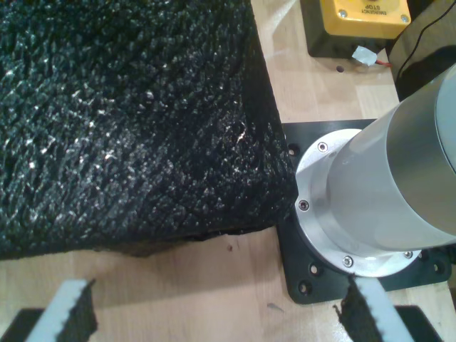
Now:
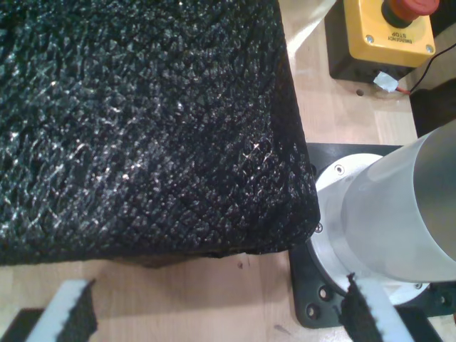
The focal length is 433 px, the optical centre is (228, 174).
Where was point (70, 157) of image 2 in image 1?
[42, 153]
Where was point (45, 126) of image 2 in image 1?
[17, 124]
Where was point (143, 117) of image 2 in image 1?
[113, 108]
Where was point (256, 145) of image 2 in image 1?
[228, 127]
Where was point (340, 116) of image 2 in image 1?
[322, 94]
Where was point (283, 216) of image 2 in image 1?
[260, 195]
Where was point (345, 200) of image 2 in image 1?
[329, 176]
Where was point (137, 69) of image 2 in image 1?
[105, 61]
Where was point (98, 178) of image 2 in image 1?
[72, 171]
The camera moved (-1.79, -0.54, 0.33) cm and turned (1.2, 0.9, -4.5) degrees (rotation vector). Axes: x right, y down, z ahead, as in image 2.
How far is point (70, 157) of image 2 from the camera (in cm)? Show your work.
Match in image 1: (42, 153)
Lens distortion: small
With the camera's turn undone = (42, 153) rotated by (-1.2, -0.9, 4.5) degrees = (36, 147)
Parallax in x = 36 - 70 = -34 px
Pixels from centre = 36 - 228 = -192 px
Depth = (focal length × move right - pixels from centre × move ahead) / parallax = (433 × (-1.79) - (-192) × 0.33) / (-34) = (-775.07 - (-63.36)) / (-34) = -711.71 / (-34) = 20.9 cm
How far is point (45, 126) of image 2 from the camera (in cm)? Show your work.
Match in image 1: (17, 124)
Lens distortion: small
With the camera's turn undone = (17, 124) rotated by (-1.2, -0.9, 4.5) degrees = (13, 116)
Parallax in x = 13 - 45 = -32 px
Pixels from centre = 13 - 228 = -215 px
Depth = (focal length × move right - pixels from centre × move ahead) / parallax = (433 × (-1.79) - (-215) × 0.33) / (-32) = (-775.07 - (-70.95)) / (-32) = -704.12 / (-32) = 22.0 cm
